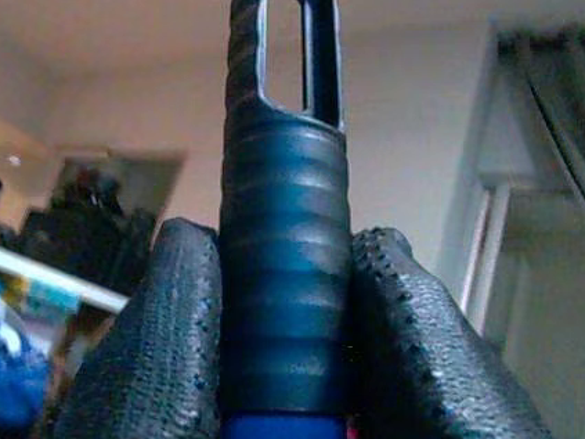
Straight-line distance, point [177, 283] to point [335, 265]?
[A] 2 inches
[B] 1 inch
B
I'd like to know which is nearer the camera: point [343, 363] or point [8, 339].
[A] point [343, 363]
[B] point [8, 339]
A
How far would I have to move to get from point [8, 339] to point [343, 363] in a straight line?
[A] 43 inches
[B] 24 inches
A
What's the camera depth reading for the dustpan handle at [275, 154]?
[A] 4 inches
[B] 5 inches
A
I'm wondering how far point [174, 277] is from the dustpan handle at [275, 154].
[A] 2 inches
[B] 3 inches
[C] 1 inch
C
